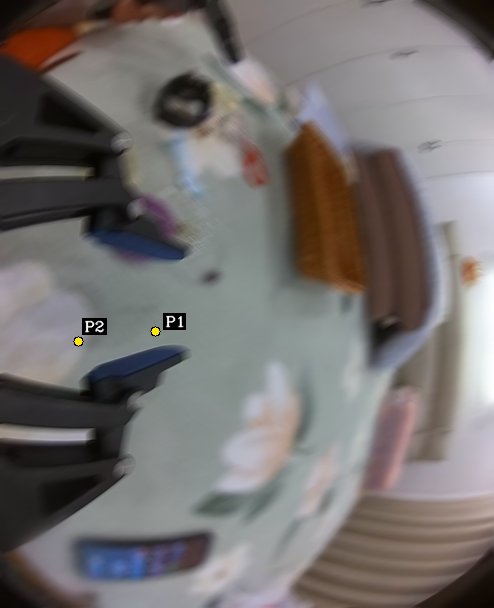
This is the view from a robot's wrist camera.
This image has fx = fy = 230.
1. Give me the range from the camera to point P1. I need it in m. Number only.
0.166
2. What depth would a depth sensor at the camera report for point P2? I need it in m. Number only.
0.123
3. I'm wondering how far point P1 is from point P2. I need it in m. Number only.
0.059
